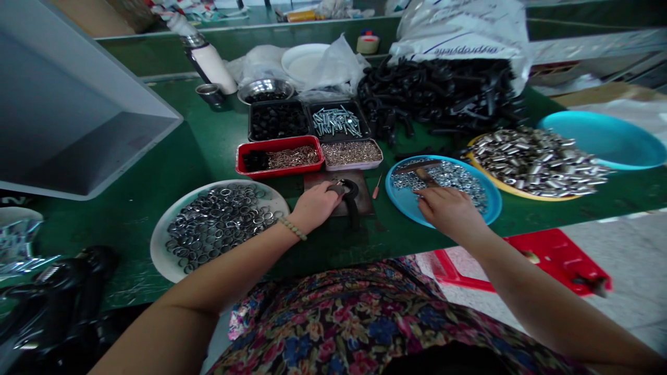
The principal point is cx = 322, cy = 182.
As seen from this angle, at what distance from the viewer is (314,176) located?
39.8 centimetres

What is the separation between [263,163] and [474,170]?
1.766ft

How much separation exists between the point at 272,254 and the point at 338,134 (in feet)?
1.472

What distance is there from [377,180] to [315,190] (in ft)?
0.667

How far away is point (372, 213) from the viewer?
35.9 centimetres

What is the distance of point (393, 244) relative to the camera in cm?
33.0

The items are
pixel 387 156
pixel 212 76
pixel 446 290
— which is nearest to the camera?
pixel 387 156

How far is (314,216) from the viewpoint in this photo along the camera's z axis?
0.920 ft

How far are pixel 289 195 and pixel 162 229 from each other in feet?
0.917

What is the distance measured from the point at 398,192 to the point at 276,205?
29.6 cm

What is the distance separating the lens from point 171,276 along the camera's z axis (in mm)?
284

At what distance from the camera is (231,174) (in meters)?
0.440

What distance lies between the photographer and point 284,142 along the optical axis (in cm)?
40.7

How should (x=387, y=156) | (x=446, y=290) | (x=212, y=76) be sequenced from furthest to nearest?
1. (x=446, y=290)
2. (x=212, y=76)
3. (x=387, y=156)

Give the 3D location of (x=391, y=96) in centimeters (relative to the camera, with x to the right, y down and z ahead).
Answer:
(22.3, -37.0, 51.5)

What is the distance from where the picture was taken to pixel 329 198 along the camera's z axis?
284 mm

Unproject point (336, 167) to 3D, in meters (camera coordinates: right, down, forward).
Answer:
(0.036, -0.050, 0.402)

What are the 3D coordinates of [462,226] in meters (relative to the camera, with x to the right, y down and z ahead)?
(0.218, 0.090, 0.247)

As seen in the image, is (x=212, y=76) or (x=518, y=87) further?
(x=212, y=76)

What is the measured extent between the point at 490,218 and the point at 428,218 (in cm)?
17.8

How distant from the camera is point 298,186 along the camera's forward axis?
40.9cm

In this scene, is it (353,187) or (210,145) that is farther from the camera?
(210,145)
